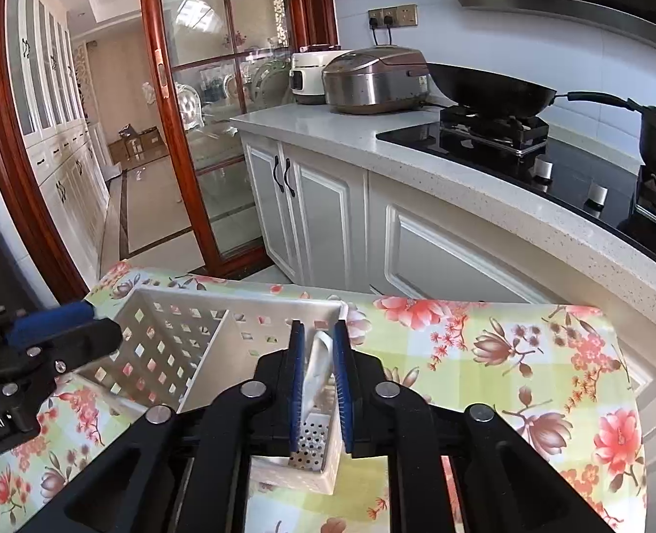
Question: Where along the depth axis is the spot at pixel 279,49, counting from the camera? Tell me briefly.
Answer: Relative to the camera, the spot at pixel 279,49 sits at a depth of 118.4 cm.

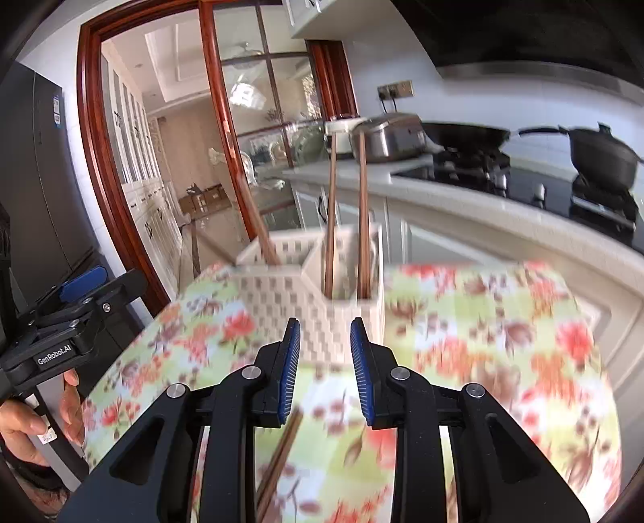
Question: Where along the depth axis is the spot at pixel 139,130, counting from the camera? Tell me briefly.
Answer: Relative to the camera, the spot at pixel 139,130 sits at a depth of 188.4 cm.

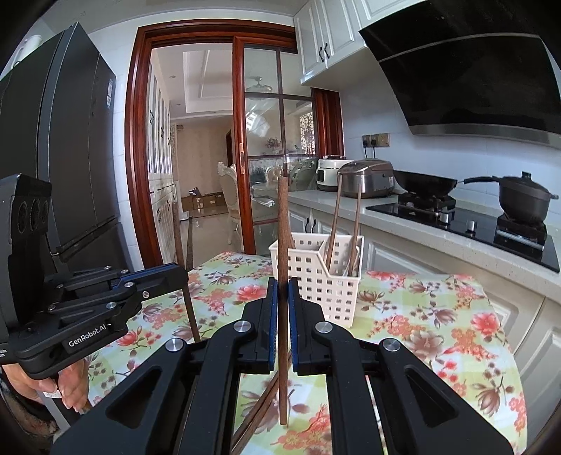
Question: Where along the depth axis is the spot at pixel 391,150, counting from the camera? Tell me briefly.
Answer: Relative to the camera, the spot at pixel 391,150 sits at a depth of 119.1 cm.

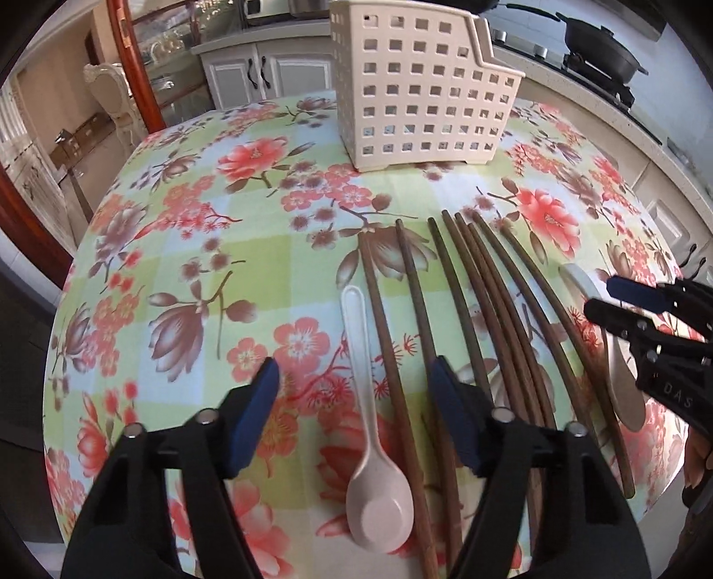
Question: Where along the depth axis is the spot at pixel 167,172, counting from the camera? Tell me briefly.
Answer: Relative to the camera, the spot at pixel 167,172 sits at a depth of 24.2 cm.

